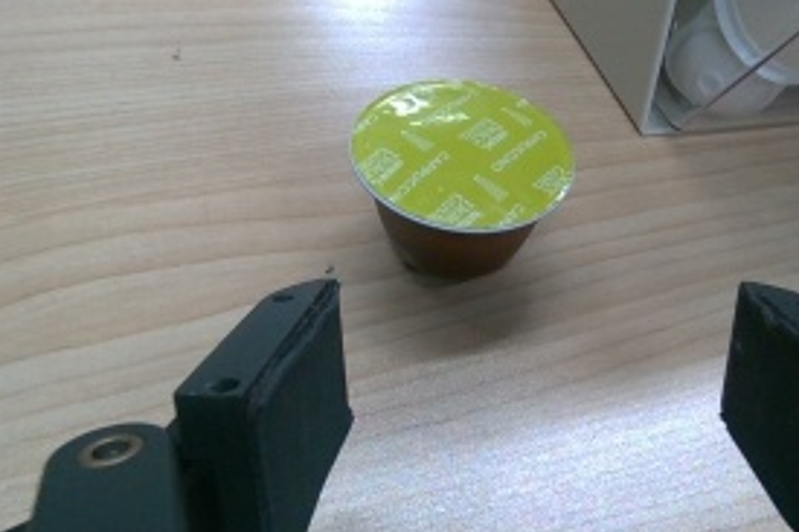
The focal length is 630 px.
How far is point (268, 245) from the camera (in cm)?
17.0
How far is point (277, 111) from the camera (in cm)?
20.2
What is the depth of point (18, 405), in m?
0.136
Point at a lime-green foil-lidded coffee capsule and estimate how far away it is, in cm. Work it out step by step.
Location: (460, 152)
Opposite edges: (424, 83), (513, 253)
Apparent size = √((513 − 424)² + (253 − 83)²) = 192 px
Real size ≈ 4.8 cm
Depth = focal length × real size / apparent size = 630 × 4.8 / 192 = 15.8 cm
